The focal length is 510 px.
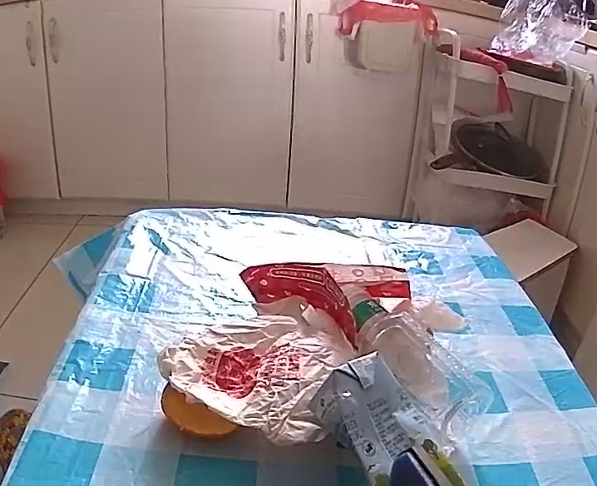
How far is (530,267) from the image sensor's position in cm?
104.8

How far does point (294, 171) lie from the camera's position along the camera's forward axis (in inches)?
61.30

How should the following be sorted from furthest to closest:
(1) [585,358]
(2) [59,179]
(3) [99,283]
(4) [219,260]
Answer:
(2) [59,179]
(1) [585,358]
(4) [219,260]
(3) [99,283]

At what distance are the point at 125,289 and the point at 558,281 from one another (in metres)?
1.12

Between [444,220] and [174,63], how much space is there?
0.88 m

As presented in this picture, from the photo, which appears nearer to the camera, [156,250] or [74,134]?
[156,250]

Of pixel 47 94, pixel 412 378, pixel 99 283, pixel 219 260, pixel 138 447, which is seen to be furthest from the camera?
pixel 47 94

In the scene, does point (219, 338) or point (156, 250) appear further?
point (156, 250)

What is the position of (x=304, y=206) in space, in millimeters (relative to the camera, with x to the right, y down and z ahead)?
(21, -113, 1613)

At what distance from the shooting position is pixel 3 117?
1407mm

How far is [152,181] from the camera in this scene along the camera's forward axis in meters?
1.56

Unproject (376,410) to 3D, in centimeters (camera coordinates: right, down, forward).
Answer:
(5.1, 10.2, 30.6)

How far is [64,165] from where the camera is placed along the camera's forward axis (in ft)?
4.94

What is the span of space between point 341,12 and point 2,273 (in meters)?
1.19

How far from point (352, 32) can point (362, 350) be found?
110.4 cm

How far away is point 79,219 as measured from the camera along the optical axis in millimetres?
1581

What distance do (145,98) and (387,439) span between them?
1355 mm

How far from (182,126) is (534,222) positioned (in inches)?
40.69

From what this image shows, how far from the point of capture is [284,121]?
1484mm

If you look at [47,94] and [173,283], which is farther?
[47,94]

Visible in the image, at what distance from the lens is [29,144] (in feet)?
4.78

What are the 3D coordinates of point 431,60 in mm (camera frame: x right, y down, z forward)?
(390, -511, 1351)

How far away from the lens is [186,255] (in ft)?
1.93
